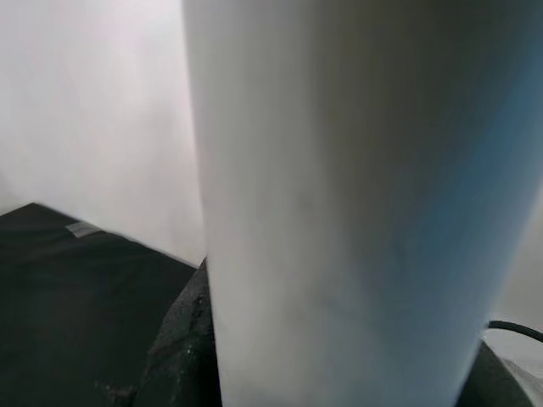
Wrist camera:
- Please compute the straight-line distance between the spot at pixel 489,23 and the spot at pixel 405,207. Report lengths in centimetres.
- ~2.6 centimetres
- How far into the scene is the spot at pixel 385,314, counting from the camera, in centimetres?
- ~5.1 centimetres
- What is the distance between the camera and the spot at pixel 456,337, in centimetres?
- ~5.6 centimetres
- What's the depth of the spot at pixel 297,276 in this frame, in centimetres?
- ~5.2 centimetres
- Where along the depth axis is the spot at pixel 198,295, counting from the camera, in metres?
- ~0.074 metres
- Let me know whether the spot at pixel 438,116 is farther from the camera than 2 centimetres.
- yep
